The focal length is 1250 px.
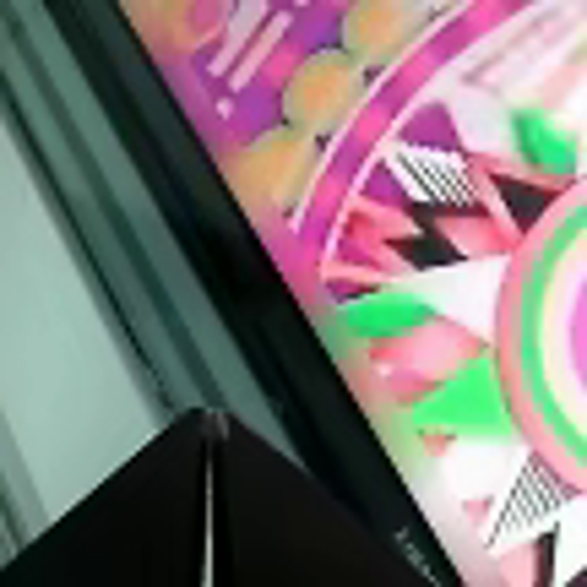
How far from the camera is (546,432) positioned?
0.427 meters

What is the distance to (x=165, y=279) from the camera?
1.728ft

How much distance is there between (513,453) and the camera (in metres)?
0.430

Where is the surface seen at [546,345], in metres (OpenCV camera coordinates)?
(0.087, 0.018, 0.436)

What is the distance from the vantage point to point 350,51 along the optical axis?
1.678ft

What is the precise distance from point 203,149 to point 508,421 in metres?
0.184

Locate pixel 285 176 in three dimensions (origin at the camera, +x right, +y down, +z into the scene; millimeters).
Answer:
(-3, -48, 510)

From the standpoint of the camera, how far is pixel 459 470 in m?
0.437

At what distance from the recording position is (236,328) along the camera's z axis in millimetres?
501

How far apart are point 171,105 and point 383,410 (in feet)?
0.586

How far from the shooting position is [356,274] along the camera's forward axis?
48.1cm

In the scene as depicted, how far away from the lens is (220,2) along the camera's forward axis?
1.816 feet

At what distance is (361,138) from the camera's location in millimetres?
497

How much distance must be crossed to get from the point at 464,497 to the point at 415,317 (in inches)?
2.73

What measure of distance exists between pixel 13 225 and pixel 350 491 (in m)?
0.222

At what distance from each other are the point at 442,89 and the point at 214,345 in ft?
0.443

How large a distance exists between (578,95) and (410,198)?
0.071m

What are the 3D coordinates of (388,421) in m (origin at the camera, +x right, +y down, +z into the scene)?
(0.034, 0.047, 0.456)
